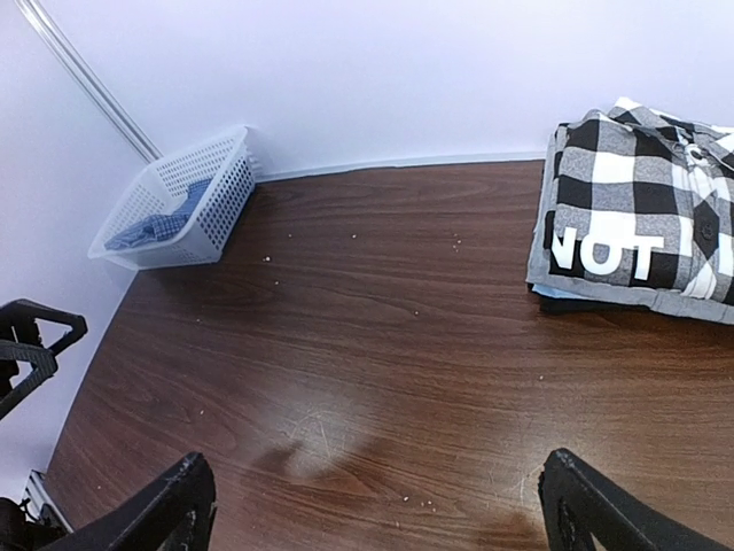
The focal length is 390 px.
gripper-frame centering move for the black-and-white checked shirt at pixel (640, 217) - right: 21.0 cm, up: 2.5 cm
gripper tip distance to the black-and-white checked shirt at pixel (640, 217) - 28.5 cm
